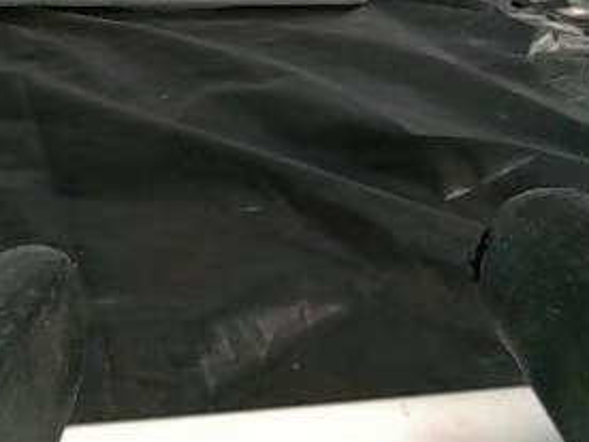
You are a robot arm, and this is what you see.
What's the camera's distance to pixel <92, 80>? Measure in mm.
Pixel <92, 80> lies at roughly 472 mm from the camera.
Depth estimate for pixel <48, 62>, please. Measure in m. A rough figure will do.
The distance between the lens and pixel <48, 62> is 0.49 m.
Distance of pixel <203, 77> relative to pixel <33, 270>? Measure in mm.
The distance from pixel <33, 270> to pixel <203, 77> is 408 mm.
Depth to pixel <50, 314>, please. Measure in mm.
Pixel <50, 314> is at a depth of 87 mm.
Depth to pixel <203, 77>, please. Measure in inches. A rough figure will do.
Seen from the camera, pixel <203, 77> lies at a depth of 19 in.
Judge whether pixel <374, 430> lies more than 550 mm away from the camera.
no
